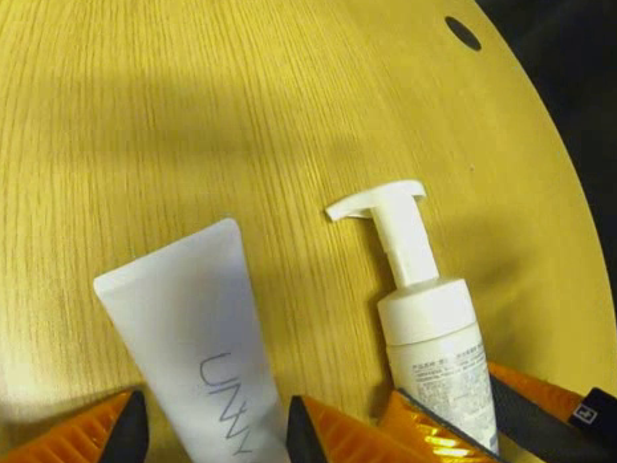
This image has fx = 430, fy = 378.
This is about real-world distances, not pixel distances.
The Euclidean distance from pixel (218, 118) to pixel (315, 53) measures 103 millimetres.
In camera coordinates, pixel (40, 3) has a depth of 159 millimetres.
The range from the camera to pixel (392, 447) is 104 millimetres.
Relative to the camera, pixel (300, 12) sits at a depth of 265 millimetres.
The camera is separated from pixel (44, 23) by 157 millimetres.
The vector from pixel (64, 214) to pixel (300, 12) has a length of 229 millimetres.
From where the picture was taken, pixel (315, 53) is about 253 millimetres away.
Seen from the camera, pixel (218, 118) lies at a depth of 193 millimetres.
